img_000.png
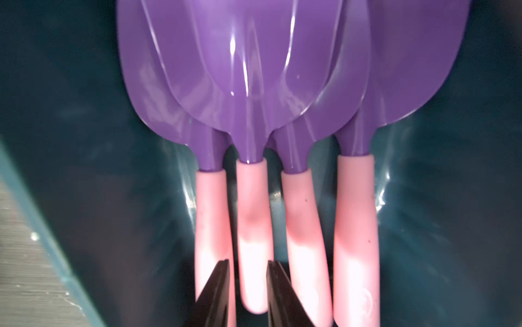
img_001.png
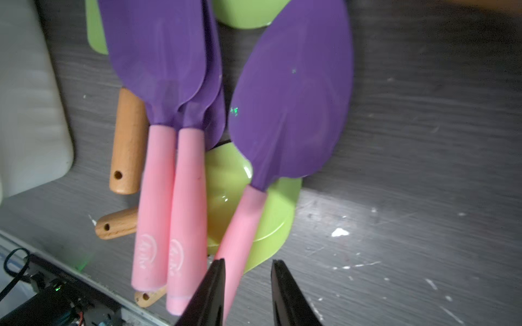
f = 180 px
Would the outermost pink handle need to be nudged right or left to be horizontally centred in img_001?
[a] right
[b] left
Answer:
[a]
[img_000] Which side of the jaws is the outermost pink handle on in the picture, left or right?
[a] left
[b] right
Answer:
[b]
